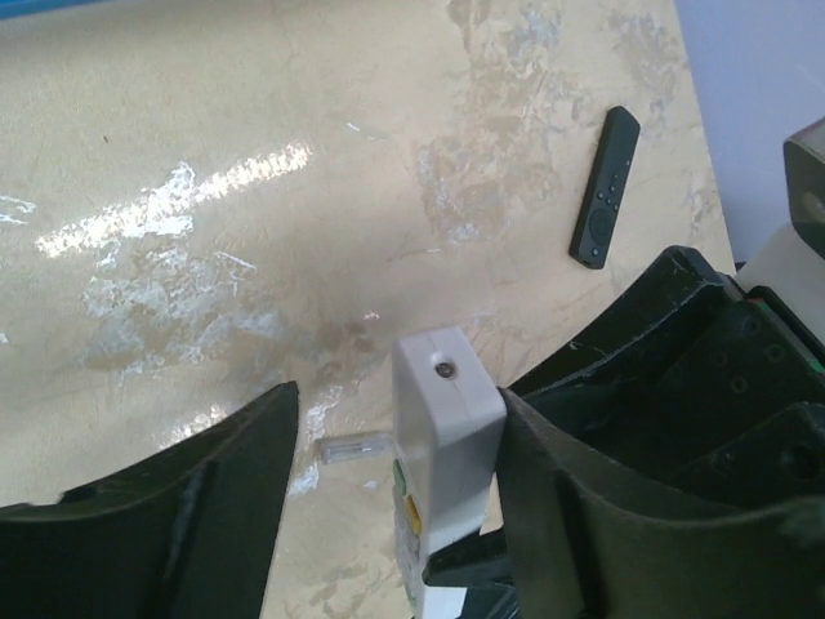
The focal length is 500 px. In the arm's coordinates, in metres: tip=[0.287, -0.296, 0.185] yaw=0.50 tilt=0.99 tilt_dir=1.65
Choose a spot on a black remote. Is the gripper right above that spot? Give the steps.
Black remote: at (620, 132)
Going straight down, the gripper lands at: (393, 396)
Offset right in the image ≈ 0.327 m
Offset up in the image ≈ 0.198 m
Image right, in the arm's axes = (cos(yaw), sin(yaw)) = (cos(0.50), sin(0.50)) = (0.878, 0.479)
Image up, in the arm's axes = (-sin(yaw), cos(yaw)) = (-0.479, 0.878)
Move = offset right × image right + offset up × image up = 0.327 × (0.878, 0.479) + 0.198 × (-0.479, 0.878) = (0.192, 0.330) m
Goal = tip + move = (0.287, -0.296) + (0.192, 0.330) = (0.479, 0.034) m
Length of the move = √(0.192² + 0.330²) = 0.382 m
Lined up (within 0.02 m)? 0.382 ≥ 0.02, so no
